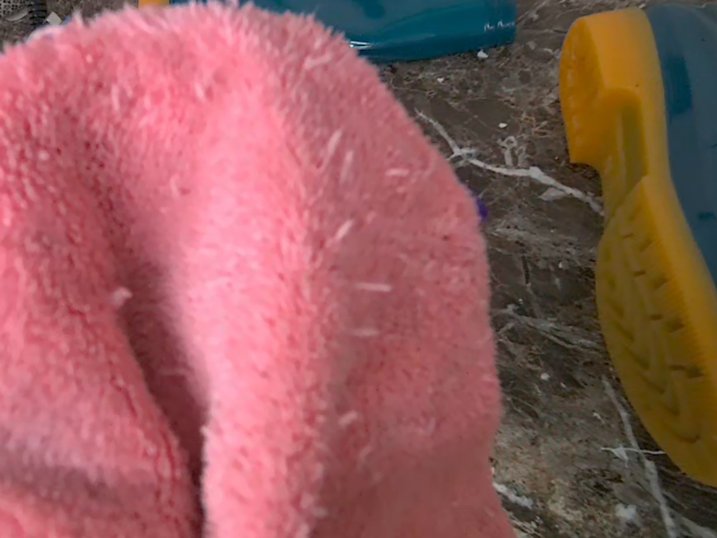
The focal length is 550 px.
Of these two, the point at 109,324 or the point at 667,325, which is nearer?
the point at 109,324

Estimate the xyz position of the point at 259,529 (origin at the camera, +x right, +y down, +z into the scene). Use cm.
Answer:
(-1.2, 2.9, 6.5)

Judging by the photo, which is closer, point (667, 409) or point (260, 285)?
point (260, 285)

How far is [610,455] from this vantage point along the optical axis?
32.6 centimetres

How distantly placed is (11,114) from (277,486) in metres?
0.06

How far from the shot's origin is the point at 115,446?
62 mm

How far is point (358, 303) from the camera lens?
0.248 ft

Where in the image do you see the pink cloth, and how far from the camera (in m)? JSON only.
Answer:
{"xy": [174, 300], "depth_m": 0.070}

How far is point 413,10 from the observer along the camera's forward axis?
1.379ft

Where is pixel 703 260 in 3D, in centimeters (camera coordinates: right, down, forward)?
(13.1, -0.3, 26.8)

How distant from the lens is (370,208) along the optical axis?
0.08m

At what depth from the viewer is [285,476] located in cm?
6.7

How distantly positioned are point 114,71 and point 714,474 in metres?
0.28

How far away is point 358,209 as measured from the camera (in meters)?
0.08

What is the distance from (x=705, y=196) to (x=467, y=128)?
0.15 m

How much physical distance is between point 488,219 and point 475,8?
0.459 feet

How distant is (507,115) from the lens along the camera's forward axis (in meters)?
0.41

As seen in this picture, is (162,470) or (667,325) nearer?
(162,470)
